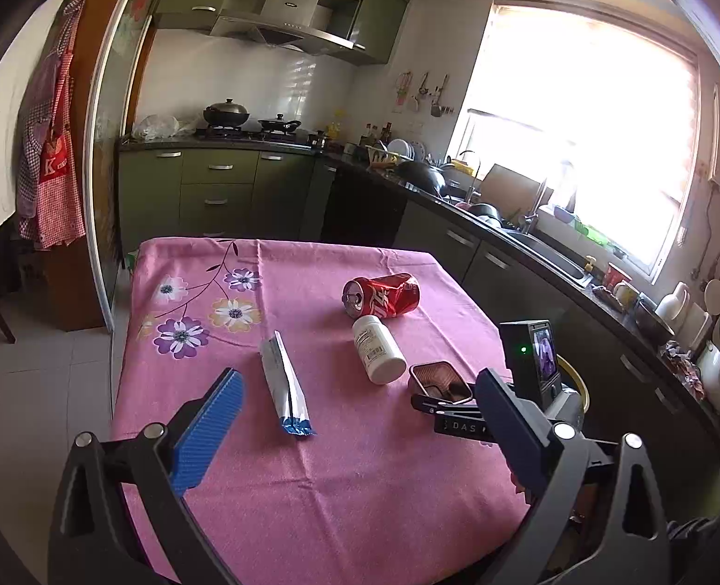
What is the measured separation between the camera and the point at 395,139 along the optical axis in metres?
1.804

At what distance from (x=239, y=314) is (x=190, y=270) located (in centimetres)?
13.5

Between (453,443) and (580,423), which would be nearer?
(580,423)

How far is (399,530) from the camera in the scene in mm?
178

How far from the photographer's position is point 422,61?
1500 mm

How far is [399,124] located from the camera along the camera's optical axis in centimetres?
176.5

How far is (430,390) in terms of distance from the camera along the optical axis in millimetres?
320

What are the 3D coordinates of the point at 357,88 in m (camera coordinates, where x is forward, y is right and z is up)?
(1.933, -0.019, 1.680)

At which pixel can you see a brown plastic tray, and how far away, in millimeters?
(438, 382), 329 millimeters

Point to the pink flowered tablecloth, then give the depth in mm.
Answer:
[343, 477], 214 mm

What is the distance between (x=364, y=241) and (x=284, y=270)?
3.272ft

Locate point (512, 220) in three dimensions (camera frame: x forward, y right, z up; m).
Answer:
(1.188, 0.720, 0.342)

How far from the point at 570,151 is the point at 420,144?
955 mm

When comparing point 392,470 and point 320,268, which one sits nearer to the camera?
point 392,470

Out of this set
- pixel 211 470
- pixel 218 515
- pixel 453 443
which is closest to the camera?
pixel 218 515

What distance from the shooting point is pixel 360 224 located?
1440mm

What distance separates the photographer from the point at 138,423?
0.183 metres

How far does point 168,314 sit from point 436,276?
515 mm

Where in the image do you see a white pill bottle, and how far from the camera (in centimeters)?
(378, 350), 31.2 centimeters

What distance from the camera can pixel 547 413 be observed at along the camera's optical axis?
172 mm

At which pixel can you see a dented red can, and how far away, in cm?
[382,296], 39.4 cm
